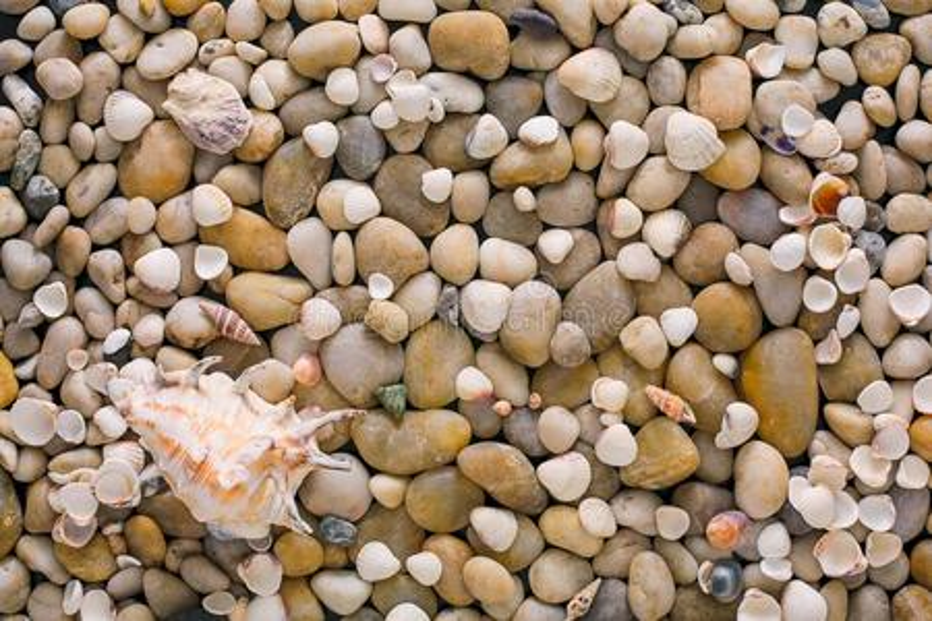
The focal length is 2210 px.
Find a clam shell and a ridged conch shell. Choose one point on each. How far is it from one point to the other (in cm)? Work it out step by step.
Clam shell: pixel (692, 141), depth: about 98.7 cm
Ridged conch shell: pixel (226, 448), depth: about 96.0 cm
Offset in the image plane: about 24.5 cm
Depth offset = 98.7 - 96.0 = 2.7 cm
Straight-line distance = sqrt(offset in the image plane^2 + depth offset^2) = sqrt(24.5^2 + 2.7^2) = 24.6 cm
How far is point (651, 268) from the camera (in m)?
1.00
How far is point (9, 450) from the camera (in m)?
1.02
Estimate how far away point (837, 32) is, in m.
1.01
